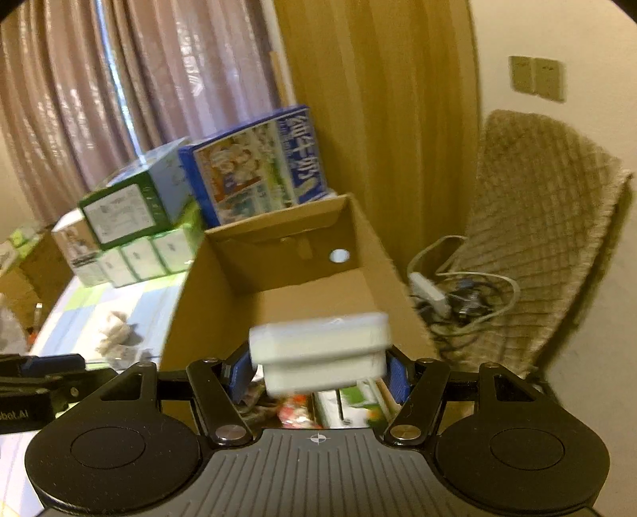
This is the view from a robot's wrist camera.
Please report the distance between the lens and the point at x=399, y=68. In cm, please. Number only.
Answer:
57.4
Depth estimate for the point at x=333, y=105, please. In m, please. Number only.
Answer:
0.618
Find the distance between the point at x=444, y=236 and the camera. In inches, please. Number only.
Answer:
35.2
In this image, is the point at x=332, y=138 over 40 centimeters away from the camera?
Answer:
Yes
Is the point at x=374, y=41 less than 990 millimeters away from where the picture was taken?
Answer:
Yes
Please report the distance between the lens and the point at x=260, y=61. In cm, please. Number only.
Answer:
112.5
